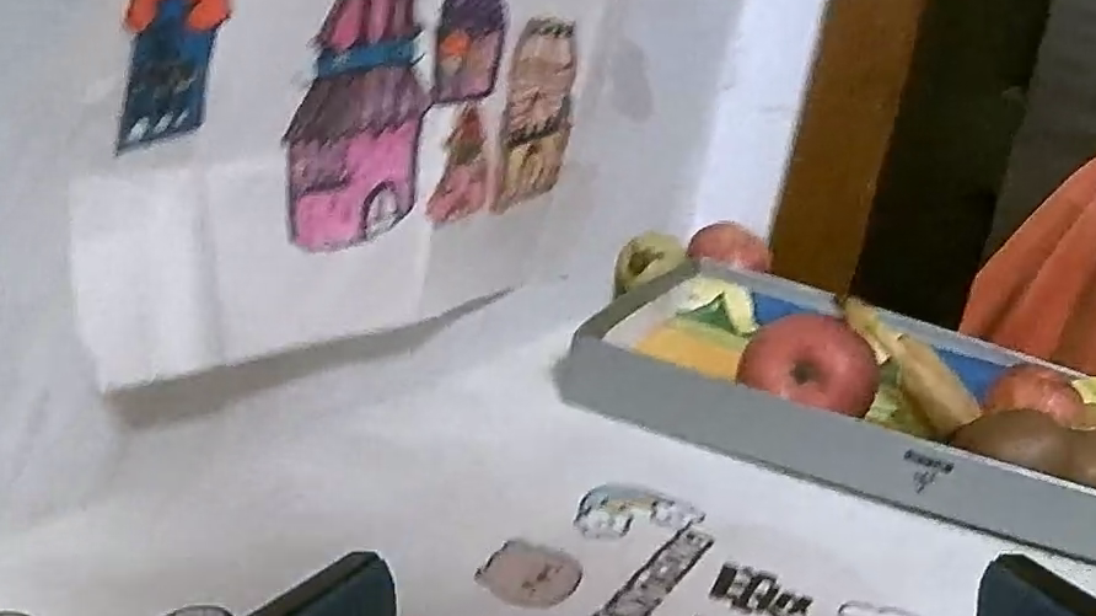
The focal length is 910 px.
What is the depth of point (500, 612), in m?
0.28
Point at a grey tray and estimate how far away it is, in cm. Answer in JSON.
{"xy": [872, 461], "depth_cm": 42.4}
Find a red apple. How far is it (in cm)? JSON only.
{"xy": [811, 360], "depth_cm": 43.7}
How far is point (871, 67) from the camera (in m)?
0.71
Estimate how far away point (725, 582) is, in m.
0.33
